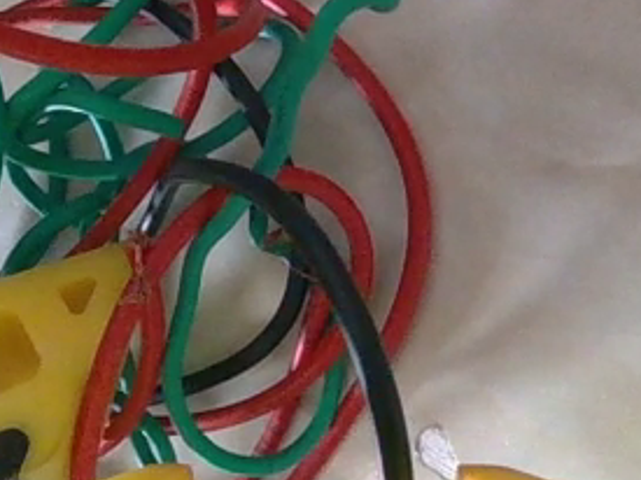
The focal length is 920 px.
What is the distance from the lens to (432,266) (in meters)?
0.132

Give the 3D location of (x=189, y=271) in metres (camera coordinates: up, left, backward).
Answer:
(-0.004, 0.019, -0.132)

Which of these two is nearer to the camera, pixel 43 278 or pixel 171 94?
pixel 43 278

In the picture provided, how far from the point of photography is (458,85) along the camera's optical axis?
5.02 inches

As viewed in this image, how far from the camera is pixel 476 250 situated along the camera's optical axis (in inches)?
5.06

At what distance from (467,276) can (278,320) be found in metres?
0.031

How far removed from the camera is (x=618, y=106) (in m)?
0.117

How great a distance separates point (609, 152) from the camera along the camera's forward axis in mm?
119

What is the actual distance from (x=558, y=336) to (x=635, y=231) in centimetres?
1.8

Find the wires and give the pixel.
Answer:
(155, 182)

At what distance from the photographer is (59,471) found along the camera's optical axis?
115mm

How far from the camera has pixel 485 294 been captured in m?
0.129

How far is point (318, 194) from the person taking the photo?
0.433ft

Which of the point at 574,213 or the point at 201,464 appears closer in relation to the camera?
the point at 574,213

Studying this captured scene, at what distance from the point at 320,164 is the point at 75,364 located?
46 mm

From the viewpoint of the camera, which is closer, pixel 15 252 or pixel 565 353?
pixel 565 353

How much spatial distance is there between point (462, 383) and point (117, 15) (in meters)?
0.072

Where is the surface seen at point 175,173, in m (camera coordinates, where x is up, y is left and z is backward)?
(0.009, 0.020, -0.127)
